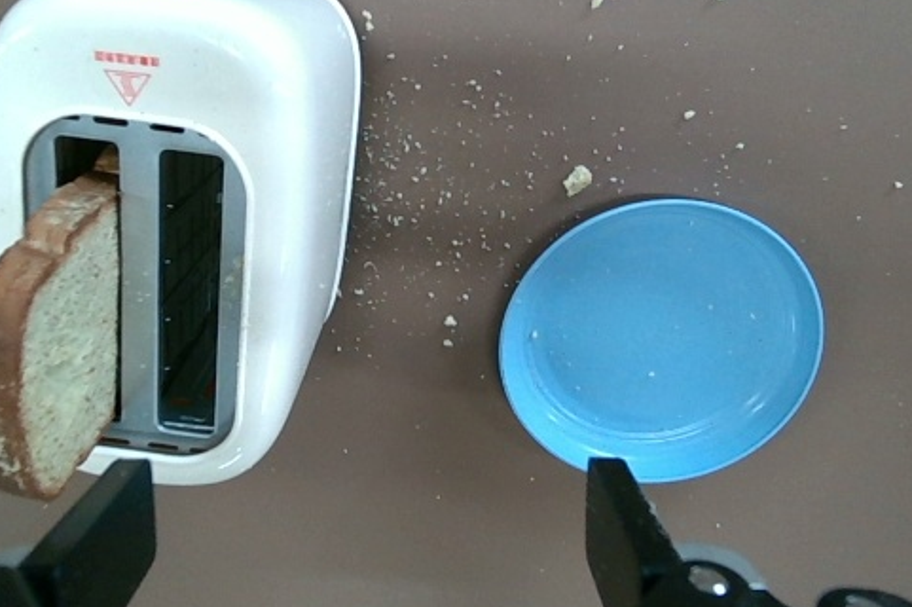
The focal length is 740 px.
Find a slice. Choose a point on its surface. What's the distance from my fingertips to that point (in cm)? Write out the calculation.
Where the fingertips would meet: at (373, 474), depth ≈ 16.4 cm
Slice: at (44, 344), depth ≈ 24.9 cm
Forward = object depth - fingertip depth = 24.9 - 16.4 = 8.5 cm
Right of the fingertips ≈ -11.8 cm
Down from the fingertips ≈ -1.2 cm
Total distance = sqrt(forward^2 + right^2 + down^2) = sqrt(8.5^2 + (-11.8)^2 + (-1.2)^2) = 14.6 cm
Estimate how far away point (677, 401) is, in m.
0.48
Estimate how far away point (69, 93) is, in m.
0.27
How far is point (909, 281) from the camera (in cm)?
46.0
